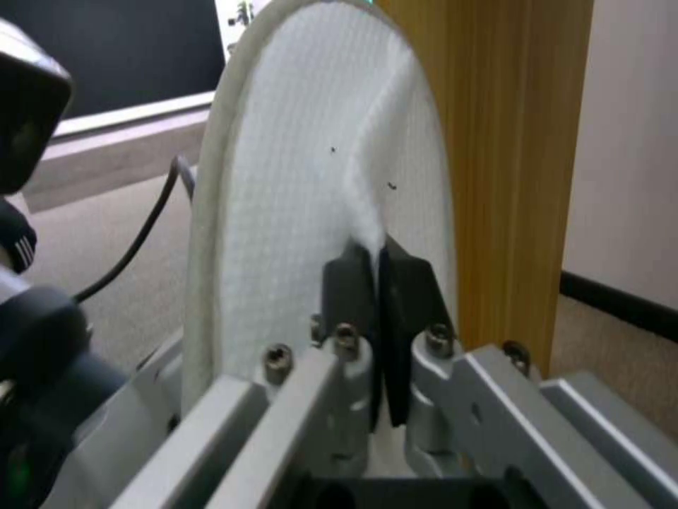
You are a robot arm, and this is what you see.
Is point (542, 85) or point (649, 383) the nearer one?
point (542, 85)
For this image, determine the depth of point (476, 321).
42.1 centimeters
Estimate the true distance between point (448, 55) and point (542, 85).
19.4 centimeters
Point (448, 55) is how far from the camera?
30.4 centimeters
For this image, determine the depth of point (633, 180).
66.8 centimeters
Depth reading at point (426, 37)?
28.3 centimeters
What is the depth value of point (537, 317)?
54.3 centimeters
